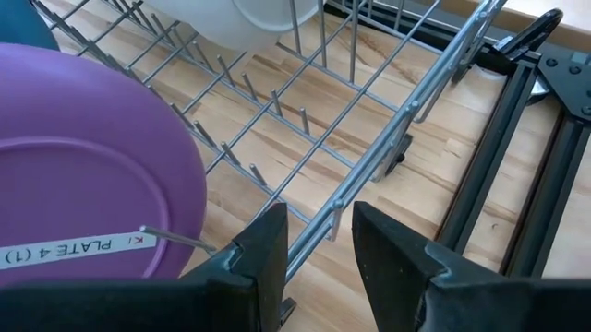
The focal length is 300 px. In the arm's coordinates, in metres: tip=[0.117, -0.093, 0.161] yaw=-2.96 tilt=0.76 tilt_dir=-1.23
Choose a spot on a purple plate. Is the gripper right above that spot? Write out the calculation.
Purple plate: at (103, 173)
Where the gripper would land: (336, 259)
Error right in the picture ≈ -0.115 m
Error up in the picture ≈ 0.029 m
Picture right, in the arm's axes = (cos(yaw), sin(yaw)) = (cos(-2.96), sin(-2.96)) = (-0.984, -0.181)
Picture up, in the arm's axes = (-sin(yaw), cos(yaw)) = (0.181, -0.984)
Move = error right × picture right + error up × picture up = -0.115 × (-0.984, -0.181) + 0.029 × (0.181, -0.984) = (0.118, -0.008) m
Goal = tip + move = (0.117, -0.093) + (0.118, -0.008) = (0.235, -0.101) m
Distance to move = √(0.118² + (-0.008)²) = 0.118 m
Lined up (within 0.02 m)? 0.118 ≥ 0.02, so no
